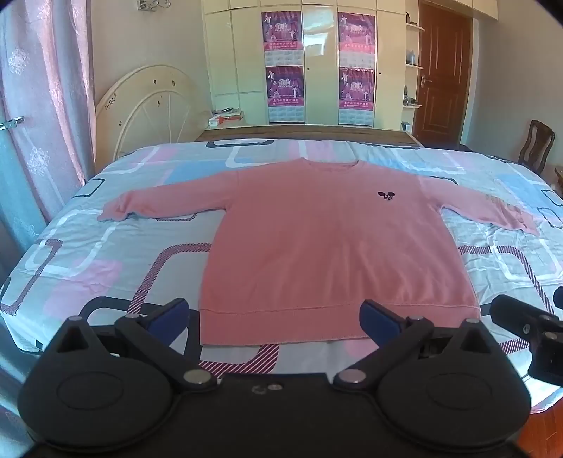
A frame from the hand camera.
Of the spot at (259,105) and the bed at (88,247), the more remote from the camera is the spot at (259,105).
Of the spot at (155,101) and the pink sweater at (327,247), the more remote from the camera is the spot at (155,101).
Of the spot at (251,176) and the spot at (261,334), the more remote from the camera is the spot at (251,176).
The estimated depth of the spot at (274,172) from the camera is 0.71 metres.
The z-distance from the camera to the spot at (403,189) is 0.62 metres.
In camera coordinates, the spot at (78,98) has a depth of 0.65 metres.
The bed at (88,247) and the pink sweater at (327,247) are 0.55 metres apart.
